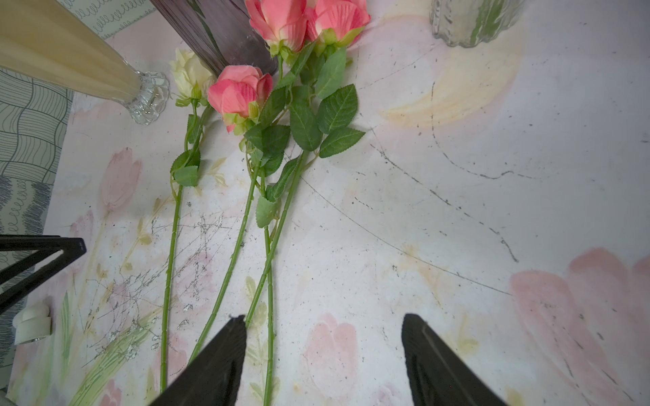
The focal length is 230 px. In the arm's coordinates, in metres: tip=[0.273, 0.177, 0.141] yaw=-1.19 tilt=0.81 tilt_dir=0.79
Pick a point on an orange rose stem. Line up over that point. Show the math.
Orange rose stem: at (254, 178)
Where the gripper would land: (375, 293)
Error right in the image ~ -0.129 m
Error up in the image ~ 0.113 m
Image right, in the arm's axes = (cos(yaw), sin(yaw)) = (cos(-1.19), sin(-1.19)) = (0.372, -0.928)
Image up, in the arm's axes = (-sin(yaw), cos(yaw)) = (0.928, 0.372)
Move = error right * image right + error up * image up = -0.129 * (0.372, -0.928) + 0.113 * (0.928, 0.372) = (0.057, 0.162) m
Target = tip + move = (0.273, 0.177) + (0.057, 0.162) = (0.330, 0.339) m
Length of the move = sqrt(0.057**2 + 0.162**2) = 0.172 m
Lined up to begin with (within 0.02 m)? 0.172 >= 0.02, so no
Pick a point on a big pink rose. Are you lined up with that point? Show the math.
Big pink rose: at (238, 95)
Where the gripper would land: (375, 293)
Error right in the image ~ -0.133 m
Error up in the image ~ 0.194 m
Image right, in the arm's axes = (cos(yaw), sin(yaw)) = (cos(-1.19), sin(-1.19)) = (0.372, -0.928)
Image up, in the arm's axes = (-sin(yaw), cos(yaw)) = (0.928, 0.372)
Move = error right * image right + error up * image up = -0.133 * (0.372, -0.928) + 0.194 * (0.928, 0.372) = (0.131, 0.196) m
Target = tip + move = (0.273, 0.177) + (0.131, 0.196) = (0.404, 0.373) m
Length of the move = sqrt(0.131**2 + 0.196**2) = 0.236 m
Lined up (within 0.02 m)? 0.236 >= 0.02, so no
